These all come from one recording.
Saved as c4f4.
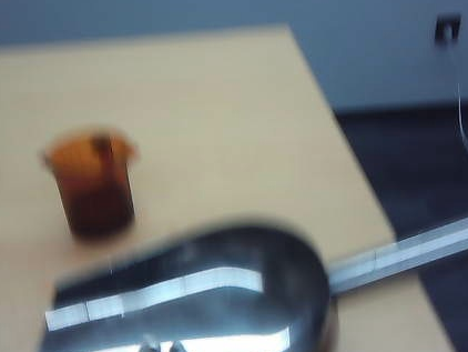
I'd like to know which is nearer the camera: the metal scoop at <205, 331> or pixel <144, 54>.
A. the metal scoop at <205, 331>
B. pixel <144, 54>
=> A
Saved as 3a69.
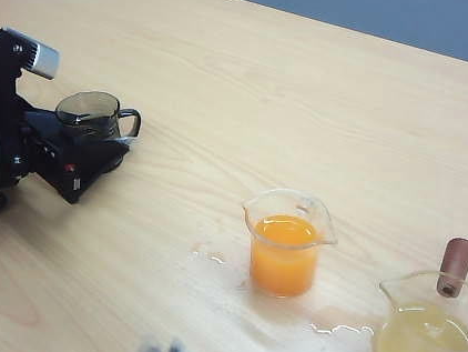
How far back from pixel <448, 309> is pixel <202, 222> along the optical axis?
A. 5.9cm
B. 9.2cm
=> B
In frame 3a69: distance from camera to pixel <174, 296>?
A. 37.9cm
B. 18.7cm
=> A
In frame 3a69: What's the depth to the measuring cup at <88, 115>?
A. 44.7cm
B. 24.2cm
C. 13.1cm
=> A
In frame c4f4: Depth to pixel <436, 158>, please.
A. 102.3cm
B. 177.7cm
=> B
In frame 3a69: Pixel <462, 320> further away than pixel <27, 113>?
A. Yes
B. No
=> B
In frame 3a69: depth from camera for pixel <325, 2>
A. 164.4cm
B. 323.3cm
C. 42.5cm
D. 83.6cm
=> A
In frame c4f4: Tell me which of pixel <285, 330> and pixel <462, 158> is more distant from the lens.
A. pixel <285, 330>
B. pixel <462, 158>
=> B
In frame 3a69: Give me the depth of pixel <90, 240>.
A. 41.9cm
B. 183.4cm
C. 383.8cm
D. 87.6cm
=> A
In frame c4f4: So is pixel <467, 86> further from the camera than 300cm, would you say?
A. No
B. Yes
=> A
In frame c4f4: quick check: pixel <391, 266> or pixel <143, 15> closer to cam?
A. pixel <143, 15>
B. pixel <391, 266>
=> B
